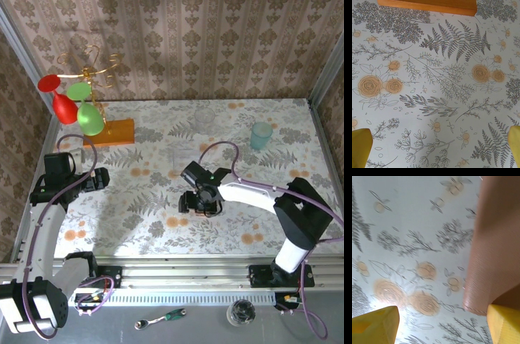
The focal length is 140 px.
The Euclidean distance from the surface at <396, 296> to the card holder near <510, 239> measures 12.3 centimeters.
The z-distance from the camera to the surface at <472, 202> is 8.9 centimeters.
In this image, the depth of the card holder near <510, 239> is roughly 7.5 centimeters.
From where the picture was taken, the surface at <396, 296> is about 14.8 centimeters away.
